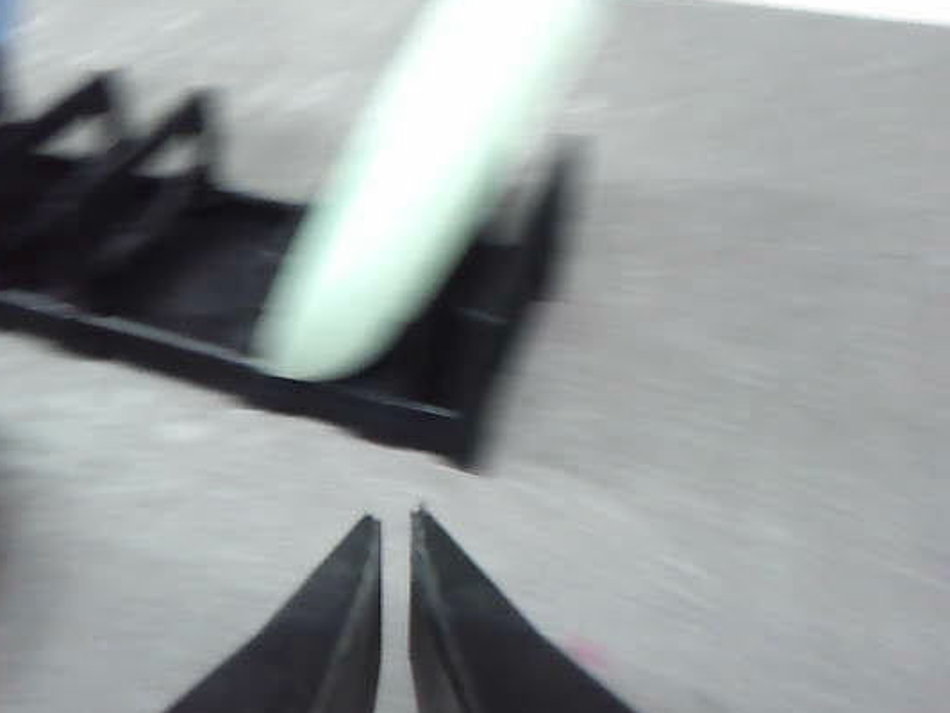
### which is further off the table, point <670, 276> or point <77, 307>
point <77, 307>

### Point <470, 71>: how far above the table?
6.1 inches

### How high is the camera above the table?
9.6 inches

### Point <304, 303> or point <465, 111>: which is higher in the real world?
point <465, 111>

